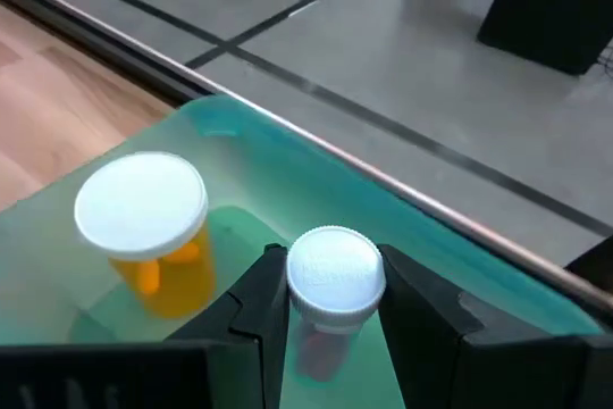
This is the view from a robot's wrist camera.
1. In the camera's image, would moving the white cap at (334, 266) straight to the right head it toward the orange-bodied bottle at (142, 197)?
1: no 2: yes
1
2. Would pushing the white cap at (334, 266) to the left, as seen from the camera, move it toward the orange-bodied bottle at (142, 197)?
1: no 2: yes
2
